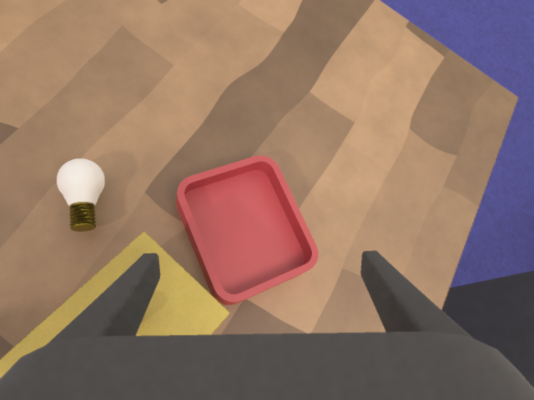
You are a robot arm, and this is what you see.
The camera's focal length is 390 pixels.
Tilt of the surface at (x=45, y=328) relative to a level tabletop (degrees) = 0
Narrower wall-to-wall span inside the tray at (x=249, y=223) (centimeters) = 7.6
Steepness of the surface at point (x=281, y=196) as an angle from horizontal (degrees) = 87
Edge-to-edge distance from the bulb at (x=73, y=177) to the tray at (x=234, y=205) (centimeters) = 5.3
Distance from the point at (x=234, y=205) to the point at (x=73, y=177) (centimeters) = 11.9
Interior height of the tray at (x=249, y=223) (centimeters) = 1.7
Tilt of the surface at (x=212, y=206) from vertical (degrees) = 90
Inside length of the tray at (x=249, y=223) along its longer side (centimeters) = 9.1
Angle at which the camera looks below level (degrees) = 65
